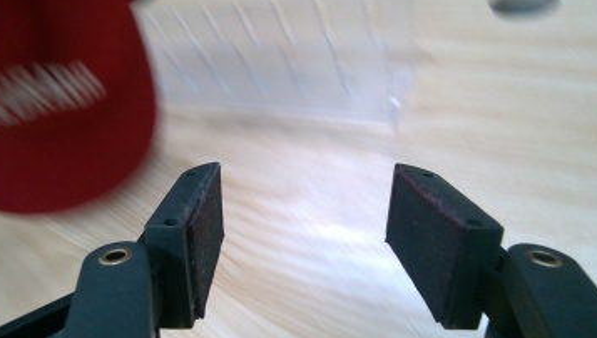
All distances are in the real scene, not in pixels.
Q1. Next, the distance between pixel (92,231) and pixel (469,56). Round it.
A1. 13 inches

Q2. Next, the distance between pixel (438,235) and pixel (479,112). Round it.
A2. 8 inches

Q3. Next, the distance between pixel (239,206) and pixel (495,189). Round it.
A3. 6 inches

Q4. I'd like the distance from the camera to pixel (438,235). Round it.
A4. 3 inches

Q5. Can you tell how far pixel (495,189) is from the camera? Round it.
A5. 8 inches

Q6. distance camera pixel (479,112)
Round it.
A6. 10 inches

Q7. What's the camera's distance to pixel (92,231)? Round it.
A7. 11 inches

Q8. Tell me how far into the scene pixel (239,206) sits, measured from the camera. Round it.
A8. 10 inches

